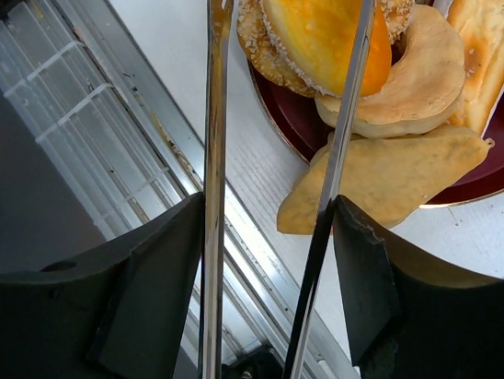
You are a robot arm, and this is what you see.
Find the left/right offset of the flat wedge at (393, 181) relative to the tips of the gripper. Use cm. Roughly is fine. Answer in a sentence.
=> The side offset from the fingertips to the flat wedge at (393, 181) works out to 8 centimetres right.
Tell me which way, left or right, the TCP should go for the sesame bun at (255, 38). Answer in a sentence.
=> For alignment with the sesame bun at (255, 38), the direction of travel is left.
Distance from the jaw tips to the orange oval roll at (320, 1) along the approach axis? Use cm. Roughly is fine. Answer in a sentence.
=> The fingertips would come level with the orange oval roll at (320, 1) after a forward move of 11 centimetres.
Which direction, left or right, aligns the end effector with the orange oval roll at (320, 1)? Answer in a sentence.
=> The orange oval roll at (320, 1) is positioned to the gripper's right.
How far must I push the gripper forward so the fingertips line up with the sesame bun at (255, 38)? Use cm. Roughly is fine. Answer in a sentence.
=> The along-axis distance from the fingertips to the sesame bun at (255, 38) works out to 14 centimetres.
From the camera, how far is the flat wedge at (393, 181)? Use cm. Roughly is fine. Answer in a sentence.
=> In camera coordinates, the flat wedge at (393, 181) has a depth of 25 centimetres.
